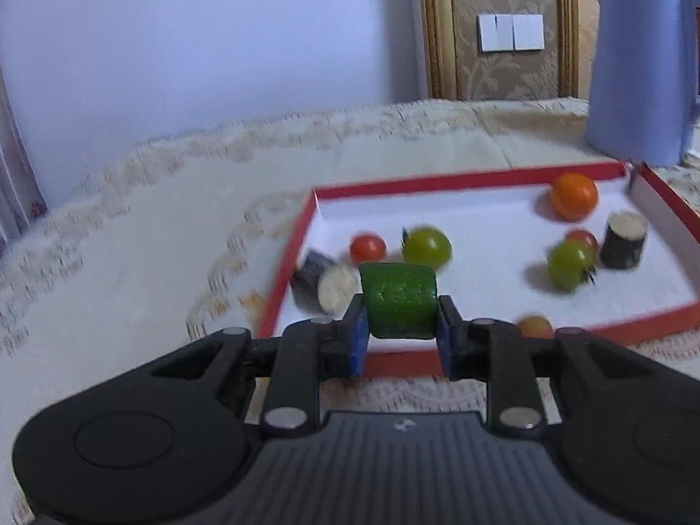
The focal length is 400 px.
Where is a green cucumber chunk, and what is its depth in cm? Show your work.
Location: (399, 300)
Edge pixels: (398, 263), (398, 338)
Size in the image = 338 - 263 = 75 px
True size ~ 2.6 cm
Depth = focal length * true size / size in the image = 400 * 2.6 / 75 = 13.9 cm
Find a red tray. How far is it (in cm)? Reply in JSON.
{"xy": [699, 221], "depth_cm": 25.8}
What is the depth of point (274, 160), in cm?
51.8
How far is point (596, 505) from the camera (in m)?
0.039
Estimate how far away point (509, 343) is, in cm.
9.0
